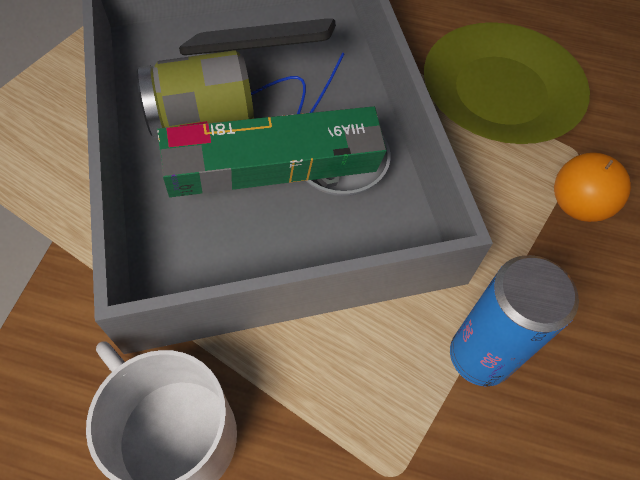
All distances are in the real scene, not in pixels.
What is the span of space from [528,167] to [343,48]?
0.797ft

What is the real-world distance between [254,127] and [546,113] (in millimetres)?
317

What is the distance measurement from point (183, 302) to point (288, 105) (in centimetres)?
27.4

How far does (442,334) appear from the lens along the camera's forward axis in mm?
482

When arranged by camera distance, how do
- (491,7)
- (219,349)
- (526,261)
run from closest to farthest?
(526,261), (219,349), (491,7)

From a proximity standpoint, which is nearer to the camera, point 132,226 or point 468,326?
point 468,326

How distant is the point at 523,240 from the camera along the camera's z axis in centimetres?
52.9

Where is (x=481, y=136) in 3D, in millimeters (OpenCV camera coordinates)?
(160, -103, 564)

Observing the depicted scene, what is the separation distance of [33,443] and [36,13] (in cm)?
154.7

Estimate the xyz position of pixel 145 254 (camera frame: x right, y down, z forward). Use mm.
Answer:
(-156, 13, 508)

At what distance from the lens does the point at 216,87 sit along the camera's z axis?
20.35 inches

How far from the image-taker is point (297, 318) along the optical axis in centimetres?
48.4

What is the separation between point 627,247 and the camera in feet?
1.737

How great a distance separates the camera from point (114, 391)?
1.297 feet

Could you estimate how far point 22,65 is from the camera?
151.8 cm

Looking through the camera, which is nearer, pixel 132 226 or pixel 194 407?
pixel 194 407

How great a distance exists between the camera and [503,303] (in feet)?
1.161
